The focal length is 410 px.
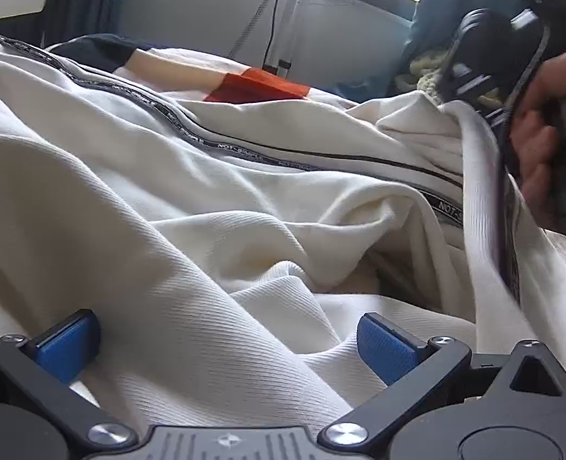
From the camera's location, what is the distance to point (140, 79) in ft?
1.491

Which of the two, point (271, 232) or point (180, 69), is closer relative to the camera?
point (271, 232)

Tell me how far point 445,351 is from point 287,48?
5.171 feet

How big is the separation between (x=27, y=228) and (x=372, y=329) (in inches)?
5.57

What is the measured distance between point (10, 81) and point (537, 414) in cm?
33.9

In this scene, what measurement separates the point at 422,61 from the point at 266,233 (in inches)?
55.94

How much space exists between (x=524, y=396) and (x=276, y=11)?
5.289 ft

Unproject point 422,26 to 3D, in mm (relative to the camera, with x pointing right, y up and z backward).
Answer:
(555, 762, -1366)

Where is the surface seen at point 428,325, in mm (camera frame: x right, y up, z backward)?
(77, -50, -201)

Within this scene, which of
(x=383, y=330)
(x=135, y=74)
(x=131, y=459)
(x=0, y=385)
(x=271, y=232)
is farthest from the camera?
(x=135, y=74)

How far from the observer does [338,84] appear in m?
1.438

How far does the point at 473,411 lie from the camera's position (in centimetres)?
6.7

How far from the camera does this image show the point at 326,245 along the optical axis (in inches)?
8.42

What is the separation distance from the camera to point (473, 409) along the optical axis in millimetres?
68

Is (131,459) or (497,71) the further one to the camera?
(497,71)

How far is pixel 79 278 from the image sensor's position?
145 mm

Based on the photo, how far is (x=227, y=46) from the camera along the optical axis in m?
1.548

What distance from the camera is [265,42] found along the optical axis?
148.8 centimetres

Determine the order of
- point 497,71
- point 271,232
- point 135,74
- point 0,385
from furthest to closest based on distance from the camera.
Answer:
1. point 135,74
2. point 497,71
3. point 271,232
4. point 0,385

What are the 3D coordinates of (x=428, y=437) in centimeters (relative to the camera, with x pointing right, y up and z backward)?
(2.6, -3.5, -6.1)

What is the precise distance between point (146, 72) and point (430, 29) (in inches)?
51.31

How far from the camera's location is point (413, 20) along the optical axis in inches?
53.95
